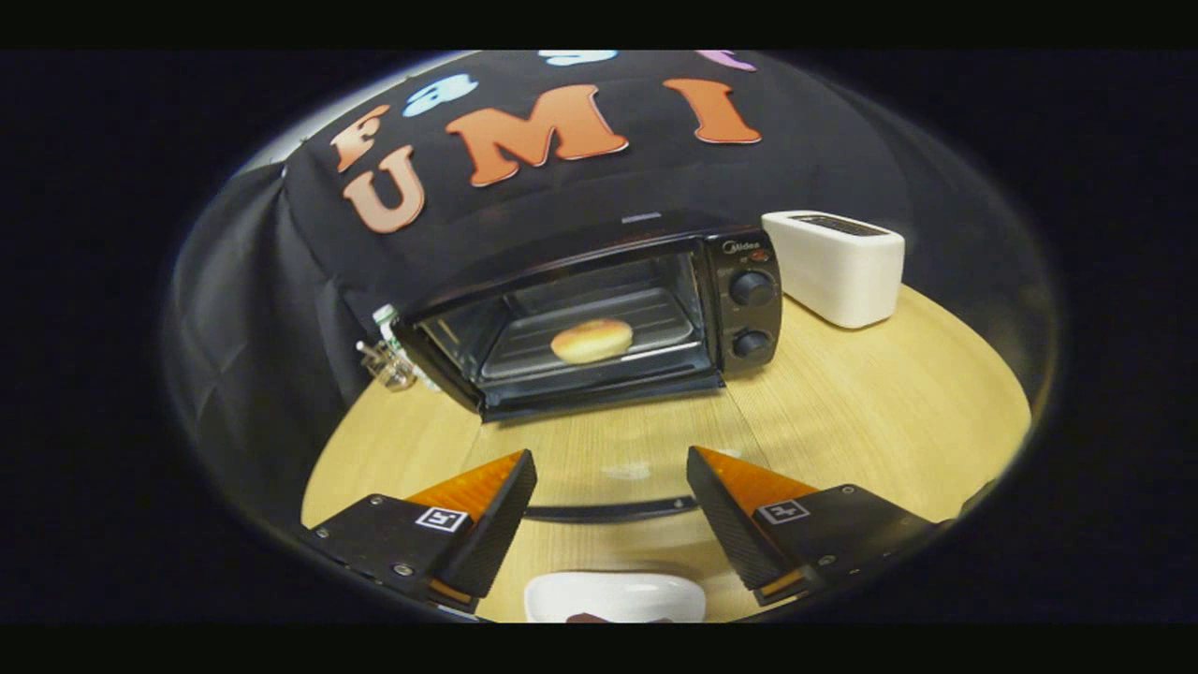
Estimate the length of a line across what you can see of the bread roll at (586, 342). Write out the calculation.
True size ≈ 7.8 cm
Opposite edges: (553, 352), (630, 329)
Size in the image = √((630 − 553)² + (352 − 329)²) = 80 px
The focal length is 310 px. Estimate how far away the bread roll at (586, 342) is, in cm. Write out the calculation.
Depth = focal length × true size ÷ size in the image = 310 × 7.8 ÷ 80 = 30.2 cm
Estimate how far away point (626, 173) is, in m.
0.533
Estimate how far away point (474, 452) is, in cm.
33.3
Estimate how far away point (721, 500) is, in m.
0.100
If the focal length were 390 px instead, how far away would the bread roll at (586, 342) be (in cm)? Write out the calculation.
Depth = focal length × true size ÷ size in the image = 390 × 7.8 ÷ 80 = 38.0 cm
